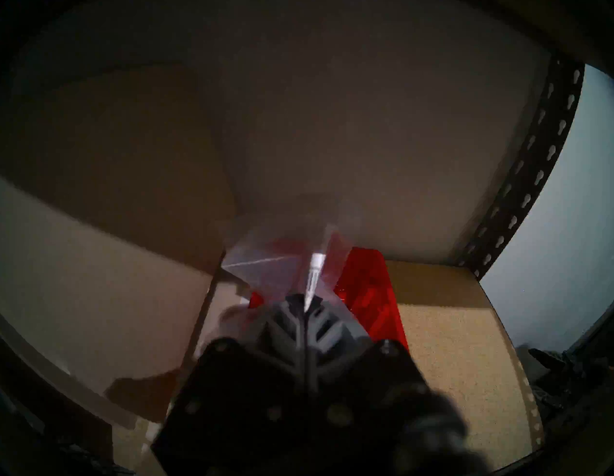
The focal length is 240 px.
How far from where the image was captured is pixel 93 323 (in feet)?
0.309

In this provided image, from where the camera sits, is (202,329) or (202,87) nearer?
(202,329)

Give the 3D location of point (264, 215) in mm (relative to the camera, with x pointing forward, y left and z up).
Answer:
(357, 65, 35)

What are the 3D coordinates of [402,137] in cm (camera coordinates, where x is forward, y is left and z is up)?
(28.0, -11.9, 12.5)

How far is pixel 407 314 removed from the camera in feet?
1.002

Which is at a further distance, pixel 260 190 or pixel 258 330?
pixel 260 190

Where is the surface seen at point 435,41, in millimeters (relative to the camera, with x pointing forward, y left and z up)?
(207, -136, 207)

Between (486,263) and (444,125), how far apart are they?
0.791 feet

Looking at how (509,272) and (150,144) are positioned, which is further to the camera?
(509,272)

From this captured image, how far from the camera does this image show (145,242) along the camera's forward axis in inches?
5.52

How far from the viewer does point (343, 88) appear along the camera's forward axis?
24.8 cm

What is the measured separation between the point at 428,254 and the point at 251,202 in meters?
0.311

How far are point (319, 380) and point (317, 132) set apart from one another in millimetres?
275

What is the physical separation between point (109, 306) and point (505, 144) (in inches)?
17.19

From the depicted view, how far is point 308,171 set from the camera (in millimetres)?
313

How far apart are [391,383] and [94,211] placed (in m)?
0.150

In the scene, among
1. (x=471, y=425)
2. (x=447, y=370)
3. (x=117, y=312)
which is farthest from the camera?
(x=447, y=370)

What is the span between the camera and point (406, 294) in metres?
0.332

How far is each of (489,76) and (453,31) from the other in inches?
2.79

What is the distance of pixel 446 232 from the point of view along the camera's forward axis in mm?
369

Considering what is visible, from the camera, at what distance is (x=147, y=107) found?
0.152 metres

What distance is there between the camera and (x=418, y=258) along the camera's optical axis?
407 mm

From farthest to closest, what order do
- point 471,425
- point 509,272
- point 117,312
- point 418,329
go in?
point 509,272 → point 418,329 → point 471,425 → point 117,312
